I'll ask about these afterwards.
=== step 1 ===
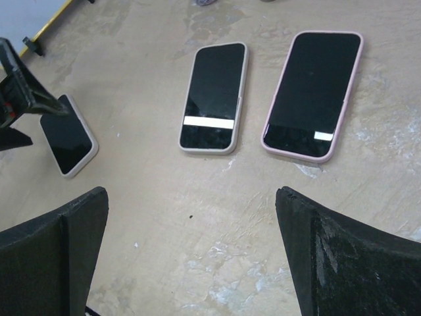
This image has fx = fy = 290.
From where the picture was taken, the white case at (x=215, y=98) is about 36.0 cm away.
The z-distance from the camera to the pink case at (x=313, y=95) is 31.2 cm.
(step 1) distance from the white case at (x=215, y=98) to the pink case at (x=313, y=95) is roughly 11.5 cm
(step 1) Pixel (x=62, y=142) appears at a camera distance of 45.0 cm.
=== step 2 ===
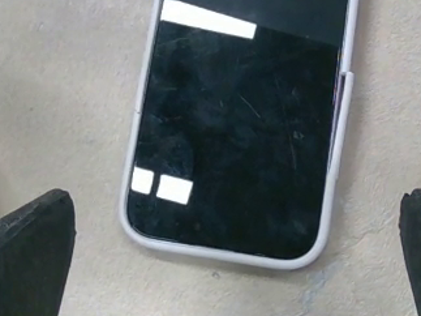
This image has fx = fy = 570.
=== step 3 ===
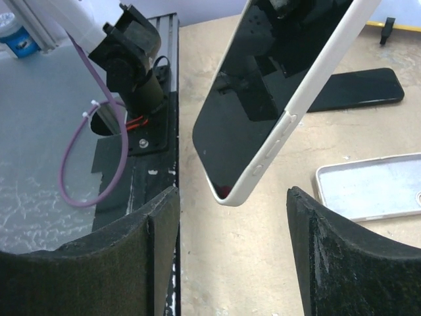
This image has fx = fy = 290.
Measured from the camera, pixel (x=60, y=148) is 47.9 cm away.
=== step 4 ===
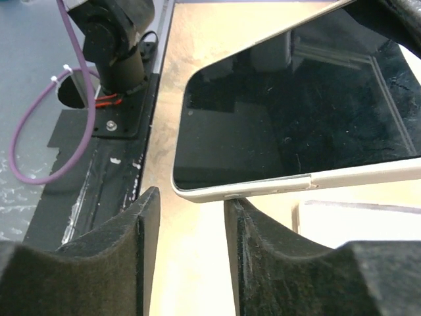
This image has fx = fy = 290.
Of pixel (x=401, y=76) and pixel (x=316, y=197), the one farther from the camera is pixel (x=316, y=197).
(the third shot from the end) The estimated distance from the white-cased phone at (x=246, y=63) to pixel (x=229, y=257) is 6.9 cm.
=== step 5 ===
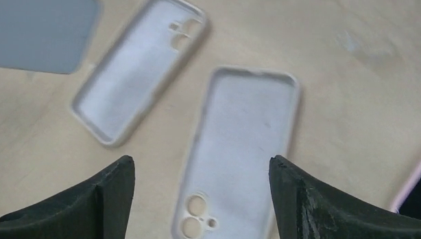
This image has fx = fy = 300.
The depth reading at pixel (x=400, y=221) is 6.8 cm.
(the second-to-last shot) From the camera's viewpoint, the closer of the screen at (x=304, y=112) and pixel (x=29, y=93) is the screen at (x=304, y=112).
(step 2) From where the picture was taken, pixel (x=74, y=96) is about 23.0 cm away.
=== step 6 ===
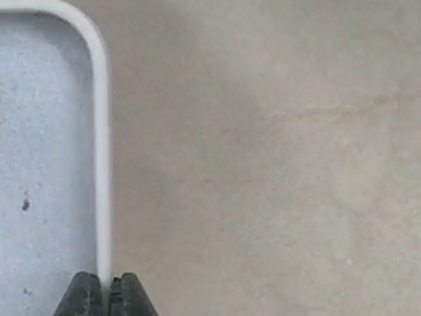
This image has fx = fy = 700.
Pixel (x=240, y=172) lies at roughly 22.4 cm from the camera.
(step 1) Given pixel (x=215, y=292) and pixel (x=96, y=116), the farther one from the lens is pixel (x=96, y=116).
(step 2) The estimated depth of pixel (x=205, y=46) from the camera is 20.7 cm.
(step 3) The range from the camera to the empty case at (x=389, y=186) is 31.8 cm.
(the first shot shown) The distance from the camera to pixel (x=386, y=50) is 31.0 cm.
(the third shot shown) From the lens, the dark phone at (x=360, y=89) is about 40.7 cm away.
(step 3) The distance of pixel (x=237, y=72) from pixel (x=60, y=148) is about 40.8 cm.
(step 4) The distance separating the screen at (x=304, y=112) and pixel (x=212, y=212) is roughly 22.3 cm.
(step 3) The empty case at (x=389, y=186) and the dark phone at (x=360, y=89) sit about 16.3 cm from each other.
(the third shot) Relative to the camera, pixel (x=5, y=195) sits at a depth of 44.6 cm.
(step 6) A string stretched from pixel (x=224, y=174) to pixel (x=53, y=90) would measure 9.2 cm.
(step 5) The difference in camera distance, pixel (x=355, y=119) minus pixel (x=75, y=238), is 14.1 cm.
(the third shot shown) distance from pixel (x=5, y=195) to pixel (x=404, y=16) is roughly 68.0 cm
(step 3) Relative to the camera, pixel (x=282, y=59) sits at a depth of 13.1 cm.
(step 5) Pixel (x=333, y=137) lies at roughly 22.2 cm from the camera.
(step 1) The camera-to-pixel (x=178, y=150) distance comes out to 37.2 cm.
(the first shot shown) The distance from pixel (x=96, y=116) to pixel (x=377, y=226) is 40.5 cm.
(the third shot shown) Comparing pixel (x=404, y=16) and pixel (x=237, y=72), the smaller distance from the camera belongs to pixel (x=237, y=72).
